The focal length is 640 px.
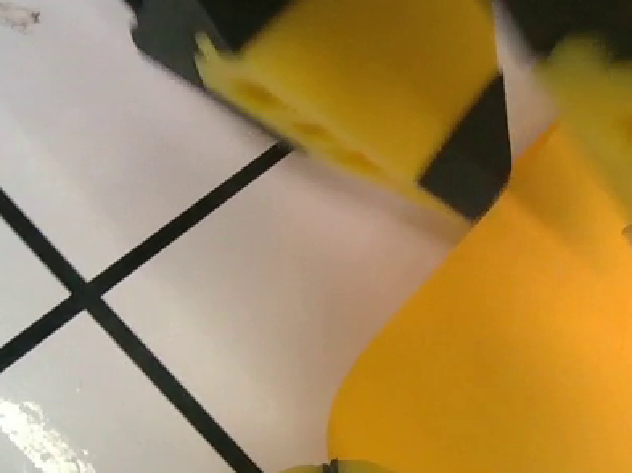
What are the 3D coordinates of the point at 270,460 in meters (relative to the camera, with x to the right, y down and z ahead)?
(-0.009, 0.045, 0.124)

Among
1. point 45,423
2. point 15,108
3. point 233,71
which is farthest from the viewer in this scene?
point 15,108

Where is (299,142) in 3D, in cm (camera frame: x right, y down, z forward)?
(-0.3, -1.7, 11.8)

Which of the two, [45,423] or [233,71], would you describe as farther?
[45,423]

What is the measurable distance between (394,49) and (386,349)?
0.194ft

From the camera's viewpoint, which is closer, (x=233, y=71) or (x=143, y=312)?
(x=233, y=71)

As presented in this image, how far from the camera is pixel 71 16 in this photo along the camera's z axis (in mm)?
154

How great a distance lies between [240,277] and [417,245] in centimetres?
4.5

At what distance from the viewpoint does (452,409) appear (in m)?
0.125

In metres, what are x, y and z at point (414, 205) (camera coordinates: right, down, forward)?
(0.024, -0.008, 0.159)

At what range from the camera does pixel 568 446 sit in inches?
5.03

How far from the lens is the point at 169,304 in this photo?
0.432 feet

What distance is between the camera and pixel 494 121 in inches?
4.76

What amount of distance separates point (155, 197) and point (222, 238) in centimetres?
1.7

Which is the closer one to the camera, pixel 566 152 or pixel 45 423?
pixel 45 423

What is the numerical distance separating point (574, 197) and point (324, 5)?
9.0 centimetres

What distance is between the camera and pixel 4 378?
0.117 metres

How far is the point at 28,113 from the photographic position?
14.0 cm

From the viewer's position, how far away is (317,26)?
0.293 ft

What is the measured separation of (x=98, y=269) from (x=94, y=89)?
44mm

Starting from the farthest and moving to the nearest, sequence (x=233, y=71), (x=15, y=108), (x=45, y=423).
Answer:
(x=15, y=108) → (x=45, y=423) → (x=233, y=71)

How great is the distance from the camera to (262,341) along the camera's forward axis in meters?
0.134

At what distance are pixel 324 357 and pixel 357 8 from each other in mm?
73
